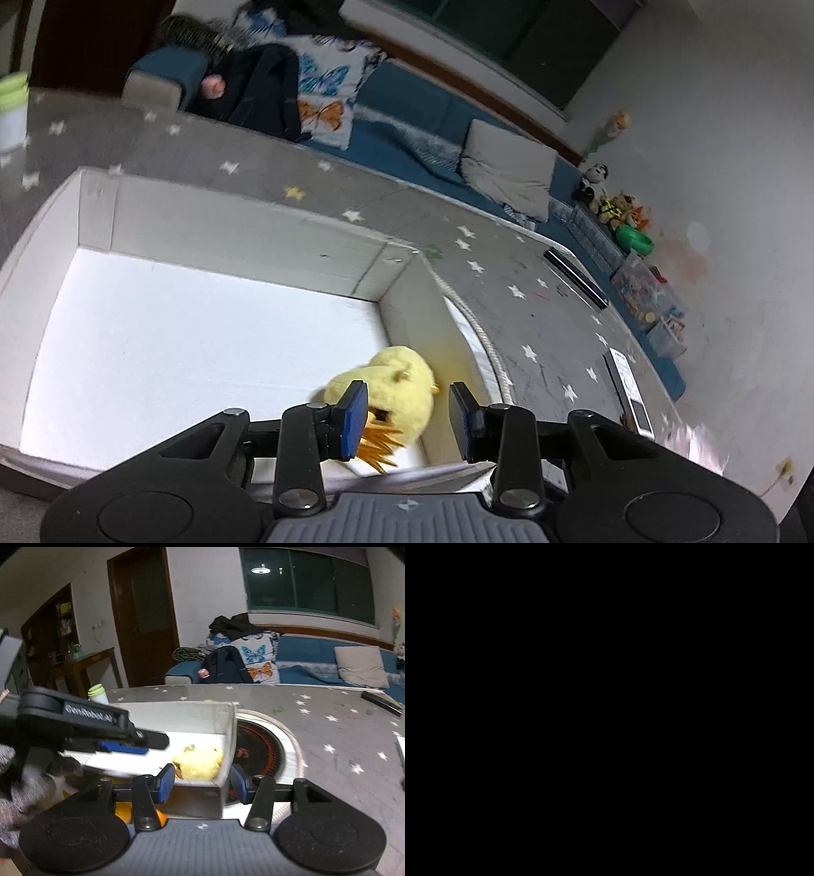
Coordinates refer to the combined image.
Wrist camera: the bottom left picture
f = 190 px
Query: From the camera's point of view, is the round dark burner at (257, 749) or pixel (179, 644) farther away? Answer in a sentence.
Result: Of pixel (179, 644) and the round dark burner at (257, 749), the one sitting further away is pixel (179, 644).
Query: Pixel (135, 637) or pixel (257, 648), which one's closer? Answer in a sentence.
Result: Measured from the camera, the closer of pixel (257, 648) and pixel (135, 637) is pixel (257, 648).
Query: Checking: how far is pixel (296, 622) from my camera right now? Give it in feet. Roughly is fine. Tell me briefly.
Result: Pixel (296, 622) has a depth from the camera of 6 feet.
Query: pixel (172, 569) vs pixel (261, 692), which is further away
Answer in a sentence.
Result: Comparing how far pixel (172, 569) and pixel (261, 692) are from the camera, the farther is pixel (172, 569).
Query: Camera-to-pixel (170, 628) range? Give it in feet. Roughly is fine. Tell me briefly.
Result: The camera sees pixel (170, 628) at a depth of 7 feet.
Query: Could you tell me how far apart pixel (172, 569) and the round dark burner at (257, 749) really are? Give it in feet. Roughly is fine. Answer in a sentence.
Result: The 3D distance between pixel (172, 569) and the round dark burner at (257, 749) comes to 7 feet.
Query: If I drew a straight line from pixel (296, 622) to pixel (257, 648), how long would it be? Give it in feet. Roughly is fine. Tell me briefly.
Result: The Euclidean distance from pixel (296, 622) to pixel (257, 648) measures 3 feet.
